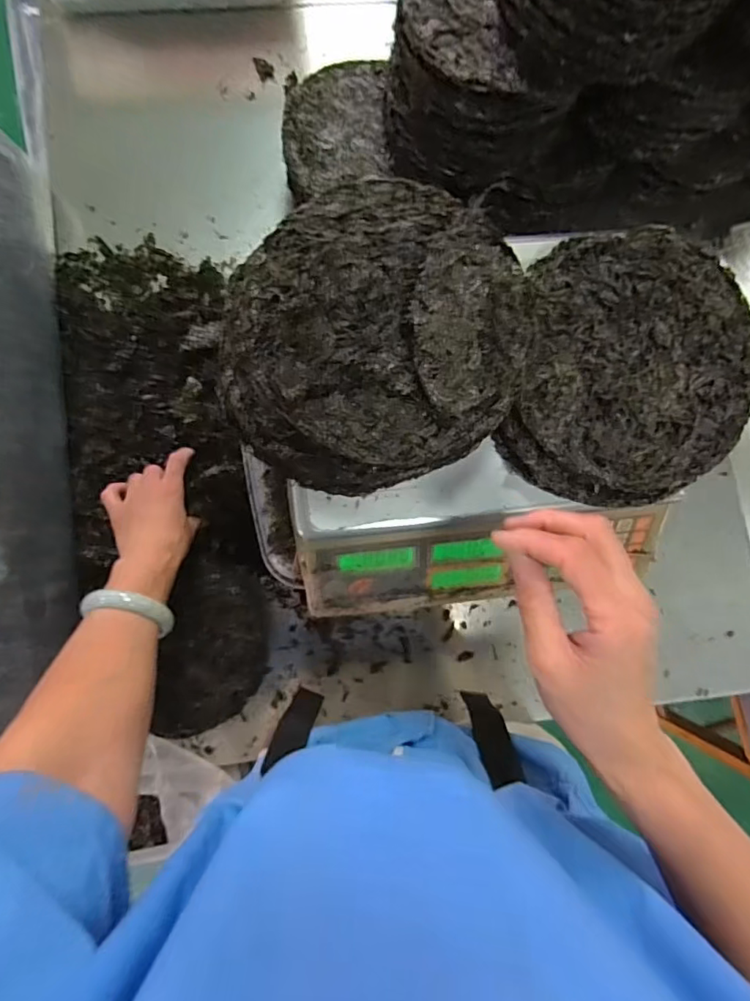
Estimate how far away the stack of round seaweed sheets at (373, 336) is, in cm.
36.1
